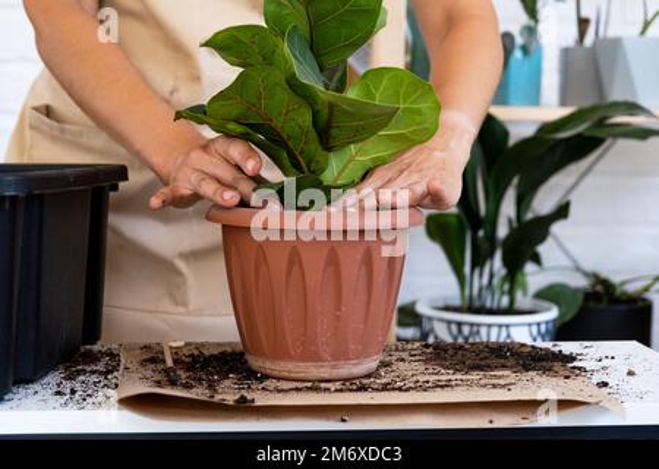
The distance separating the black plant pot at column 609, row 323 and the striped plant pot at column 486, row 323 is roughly 0.4 m.
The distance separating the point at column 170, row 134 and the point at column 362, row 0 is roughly 0.3 m.
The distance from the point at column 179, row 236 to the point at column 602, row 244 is 1.4 m.
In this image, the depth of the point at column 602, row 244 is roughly 2.9 m.
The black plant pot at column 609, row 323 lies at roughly 2.6 m from the camera.
